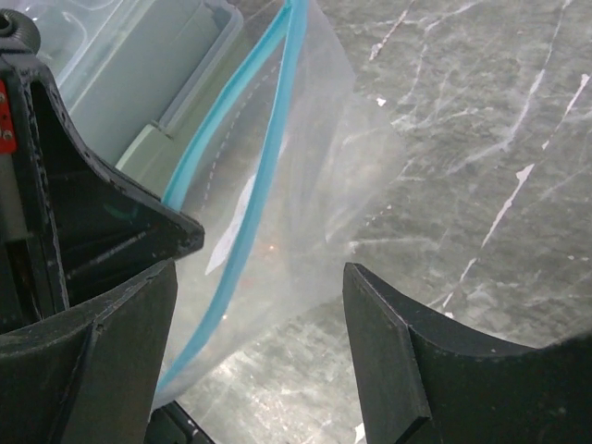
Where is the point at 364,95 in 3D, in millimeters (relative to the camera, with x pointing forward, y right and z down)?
(503, 85, -157)

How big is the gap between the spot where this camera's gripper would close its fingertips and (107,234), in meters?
0.070

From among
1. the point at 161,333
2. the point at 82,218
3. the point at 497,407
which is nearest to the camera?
the point at 497,407

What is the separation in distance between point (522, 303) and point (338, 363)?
0.607 ft

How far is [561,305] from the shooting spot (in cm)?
37.4

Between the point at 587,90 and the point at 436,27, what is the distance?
7.15 inches

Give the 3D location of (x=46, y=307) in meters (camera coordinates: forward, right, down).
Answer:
(0.141, -0.091, 0.031)

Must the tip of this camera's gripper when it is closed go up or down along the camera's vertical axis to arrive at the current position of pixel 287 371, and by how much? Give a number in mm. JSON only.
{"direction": "down", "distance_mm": 143}

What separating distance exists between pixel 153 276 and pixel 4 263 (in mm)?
46

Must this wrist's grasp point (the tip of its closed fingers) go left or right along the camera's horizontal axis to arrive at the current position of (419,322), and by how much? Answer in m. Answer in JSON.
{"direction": "right", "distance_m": 0.040}

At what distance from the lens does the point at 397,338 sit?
0.282 ft

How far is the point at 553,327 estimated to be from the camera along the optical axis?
371 millimetres

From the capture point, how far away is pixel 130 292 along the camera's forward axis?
0.347 ft

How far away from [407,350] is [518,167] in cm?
40.7

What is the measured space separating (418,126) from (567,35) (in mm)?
181

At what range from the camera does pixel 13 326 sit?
0.130m

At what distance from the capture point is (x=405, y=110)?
48.0cm

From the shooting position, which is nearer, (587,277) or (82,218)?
(82,218)

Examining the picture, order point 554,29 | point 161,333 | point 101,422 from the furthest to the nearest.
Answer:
point 554,29 > point 161,333 > point 101,422

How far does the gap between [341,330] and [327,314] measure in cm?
2.2

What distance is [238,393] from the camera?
442mm

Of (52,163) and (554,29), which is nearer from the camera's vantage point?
(52,163)

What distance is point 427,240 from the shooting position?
0.428m

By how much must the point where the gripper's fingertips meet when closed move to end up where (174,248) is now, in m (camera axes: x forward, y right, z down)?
(0.050, -0.048, -0.005)

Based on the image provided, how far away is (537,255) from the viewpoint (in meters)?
0.392

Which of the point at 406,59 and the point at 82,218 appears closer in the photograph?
the point at 82,218

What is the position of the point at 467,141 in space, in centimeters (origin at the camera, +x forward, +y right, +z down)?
(44.6, 18.6, -8.8)
